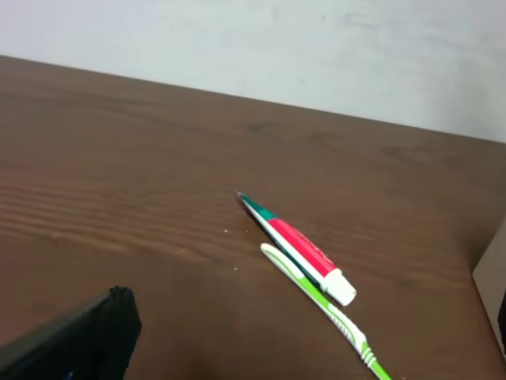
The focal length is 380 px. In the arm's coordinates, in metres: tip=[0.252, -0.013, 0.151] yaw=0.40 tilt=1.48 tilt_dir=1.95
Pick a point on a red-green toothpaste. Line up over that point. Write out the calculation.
Red-green toothpaste: pixel (313, 262)
Where the gripper would land: below the image
Offset right in the image ≈ 0.034 m
Offset up in the image ≈ 0.164 m
Image right, in the arm's axes = (cos(yaw), sin(yaw)) = (cos(0.40), sin(0.40)) = (0.921, 0.389)
Image up, in the arm's axes = (-sin(yaw), cos(yaw)) = (-0.389, 0.921)
Move = offset right · image right + offset up · image up = 0.034 · (0.921, 0.389) + 0.164 · (-0.389, 0.921) = (-0.032, 0.164) m
Goal = tip + move = (0.252, -0.013) + (-0.032, 0.164) = (0.220, 0.151) m
Length of the move = √((-0.032)² + 0.164²) = 0.167 m
Lined up to begin with (within 0.02 m)? 0.167 ≥ 0.02, so no
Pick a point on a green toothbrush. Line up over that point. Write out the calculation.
Green toothbrush: pixel (355, 337)
Where the gripper would land: below the image
Offset right in the image ≈ 0.068 m
Offset up in the image ≈ 0.107 m
Image right, in the arm's axes = (cos(yaw), sin(yaw)) = (cos(0.40), sin(0.40)) = (0.921, 0.389)
Image up, in the arm's axes = (-sin(yaw), cos(yaw)) = (-0.389, 0.921)
Move = offset right · image right + offset up · image up = 0.068 · (0.921, 0.389) + 0.107 · (-0.389, 0.921) = (0.021, 0.125) m
Goal = tip + move = (0.252, -0.013) + (0.021, 0.125) = (0.273, 0.112) m
Length of the move = √(0.021² + 0.125²) = 0.127 m
Lined up to begin with (within 0.02 m)? 0.127 ≥ 0.02, so no
